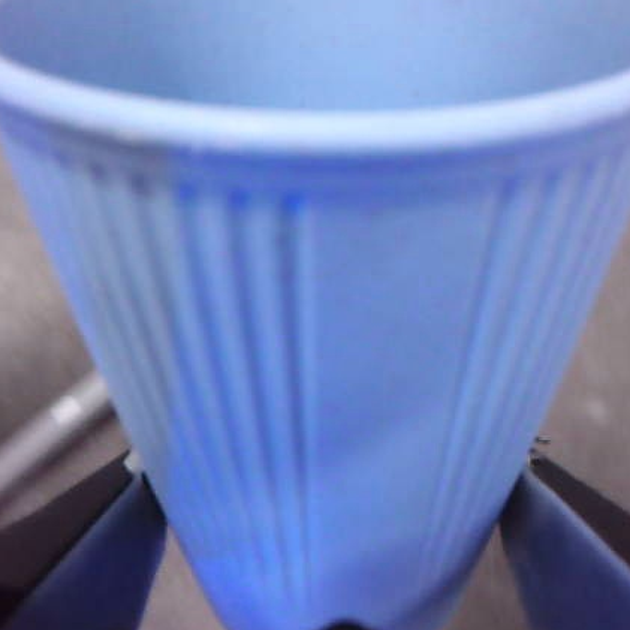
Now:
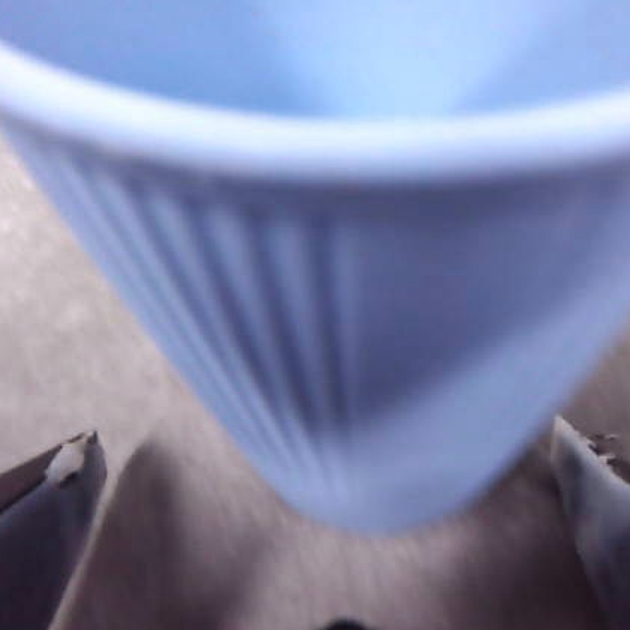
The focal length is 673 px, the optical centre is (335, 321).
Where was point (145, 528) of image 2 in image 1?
out of view
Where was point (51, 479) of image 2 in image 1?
on the gripper
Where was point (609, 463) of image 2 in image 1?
on the gripper
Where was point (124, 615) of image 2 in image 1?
out of view
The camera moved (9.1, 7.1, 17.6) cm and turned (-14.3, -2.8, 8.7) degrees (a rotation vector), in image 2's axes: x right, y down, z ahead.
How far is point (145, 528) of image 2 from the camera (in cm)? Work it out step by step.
In image 1: out of view, so can't triangulate
Estimated depth ~ 13.5 cm
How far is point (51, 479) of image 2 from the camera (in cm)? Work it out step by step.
In image 1: it moves with the camera, so can't triangulate
Estimated depth ~ 10.8 cm
